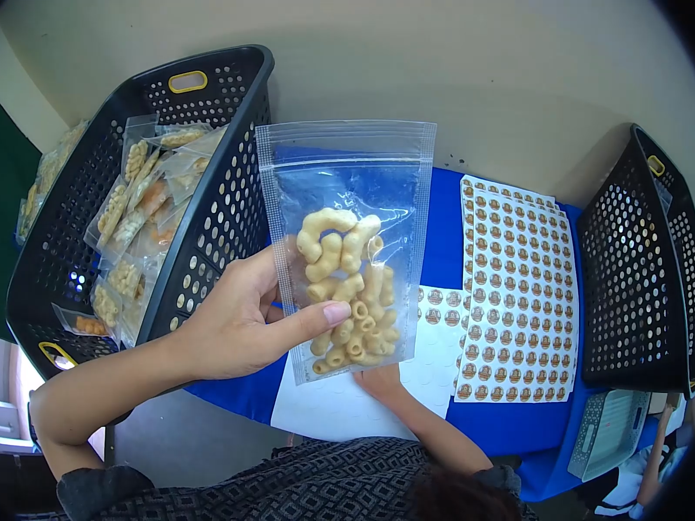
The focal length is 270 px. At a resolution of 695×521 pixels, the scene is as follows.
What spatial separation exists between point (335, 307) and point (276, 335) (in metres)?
0.036

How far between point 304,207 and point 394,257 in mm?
64

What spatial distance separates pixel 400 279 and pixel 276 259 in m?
0.080

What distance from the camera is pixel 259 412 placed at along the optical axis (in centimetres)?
42.2

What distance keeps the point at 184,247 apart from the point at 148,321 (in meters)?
0.075

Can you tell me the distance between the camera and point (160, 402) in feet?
3.365

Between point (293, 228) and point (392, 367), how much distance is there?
1.228 ft

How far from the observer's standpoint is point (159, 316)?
0.575 ft

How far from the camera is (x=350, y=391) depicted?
43.6 centimetres

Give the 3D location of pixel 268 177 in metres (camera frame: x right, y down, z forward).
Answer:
(-0.041, -0.043, 0.130)

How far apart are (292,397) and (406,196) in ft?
1.385

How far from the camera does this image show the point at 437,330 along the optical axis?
475 mm

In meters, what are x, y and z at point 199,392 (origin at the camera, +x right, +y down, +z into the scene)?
(-0.294, 0.274, 0.433)

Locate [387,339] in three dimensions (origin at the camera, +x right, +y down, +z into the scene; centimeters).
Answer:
(2.8, 5.5, 18.0)

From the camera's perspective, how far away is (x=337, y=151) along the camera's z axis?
0.131 meters

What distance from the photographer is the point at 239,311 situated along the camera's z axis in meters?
0.132

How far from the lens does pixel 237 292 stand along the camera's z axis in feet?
0.435

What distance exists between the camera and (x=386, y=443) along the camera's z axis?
34.0cm
